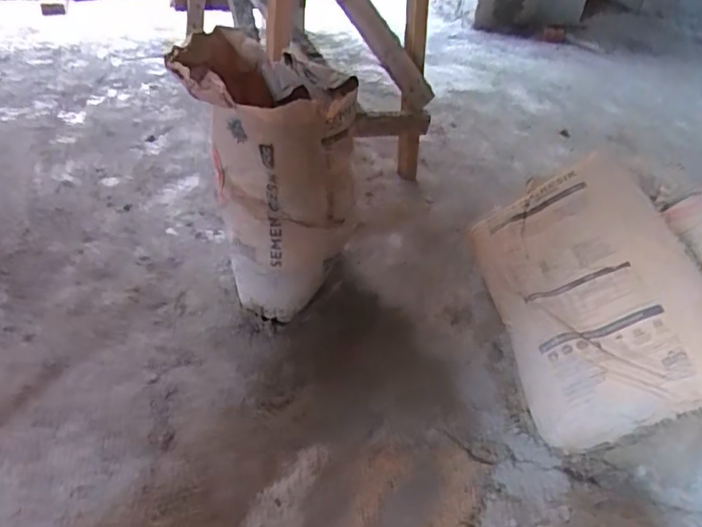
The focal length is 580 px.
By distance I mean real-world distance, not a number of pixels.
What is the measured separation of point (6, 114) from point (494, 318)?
5.466 feet

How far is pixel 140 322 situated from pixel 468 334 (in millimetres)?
738

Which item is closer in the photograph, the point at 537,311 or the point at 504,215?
the point at 537,311

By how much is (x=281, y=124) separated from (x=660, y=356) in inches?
30.34

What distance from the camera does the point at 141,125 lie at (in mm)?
1940

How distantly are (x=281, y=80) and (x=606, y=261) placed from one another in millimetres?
708

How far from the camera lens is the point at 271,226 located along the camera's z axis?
3.974ft

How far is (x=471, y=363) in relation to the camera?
1.270 m

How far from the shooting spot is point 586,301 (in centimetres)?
109.8

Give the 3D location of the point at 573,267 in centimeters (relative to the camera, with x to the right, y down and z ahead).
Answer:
(43.8, 0.7, 113.7)

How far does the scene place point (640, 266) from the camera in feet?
3.506

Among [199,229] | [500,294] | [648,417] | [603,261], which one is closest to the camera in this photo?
[648,417]

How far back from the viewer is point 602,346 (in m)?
1.034

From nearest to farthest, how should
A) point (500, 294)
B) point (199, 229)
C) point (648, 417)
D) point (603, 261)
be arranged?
point (648, 417) < point (603, 261) < point (500, 294) < point (199, 229)

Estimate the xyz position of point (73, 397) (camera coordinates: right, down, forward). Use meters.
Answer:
(-0.540, 0.260, 1.127)

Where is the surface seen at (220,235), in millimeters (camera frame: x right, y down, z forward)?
(-343, -72, 1523)

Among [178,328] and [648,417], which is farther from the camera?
[178,328]

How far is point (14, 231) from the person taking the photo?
1466mm

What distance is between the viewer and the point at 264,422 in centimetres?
110.2

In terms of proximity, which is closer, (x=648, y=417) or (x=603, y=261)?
(x=648, y=417)

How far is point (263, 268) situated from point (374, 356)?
12.03 inches

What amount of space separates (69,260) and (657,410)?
4.318 feet

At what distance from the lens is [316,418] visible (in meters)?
1.122
